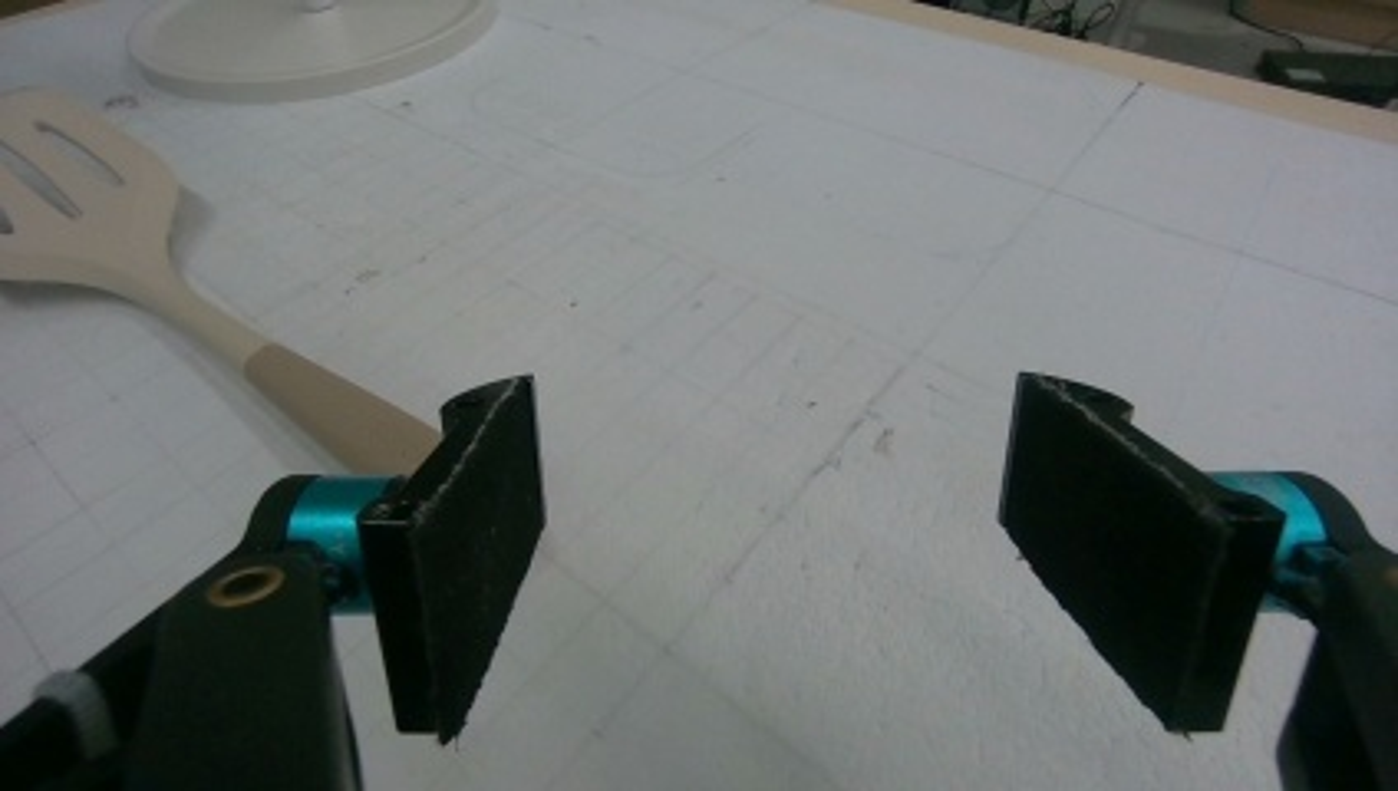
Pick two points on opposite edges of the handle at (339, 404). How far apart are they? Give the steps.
Actual size ≈ 1.9 cm
Edges: (319, 439), (351, 385)
Size in pixels = √((351 − 319)² + (439 − 385)²) = 63 px
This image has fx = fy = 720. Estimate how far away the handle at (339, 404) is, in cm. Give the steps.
Distance from the camera = focal length × actual size ÷ size in pixels = 720 × 1.9 ÷ 63 = 21.7 cm
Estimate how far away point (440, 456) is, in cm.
8.0
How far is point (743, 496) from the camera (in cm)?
20.1
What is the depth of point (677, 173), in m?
0.318
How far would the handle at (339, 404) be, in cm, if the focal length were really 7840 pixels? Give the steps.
Distance from the camera = focal length × actual size ÷ size in pixels = 7840 × 1.9 ÷ 63 = 236.4 cm
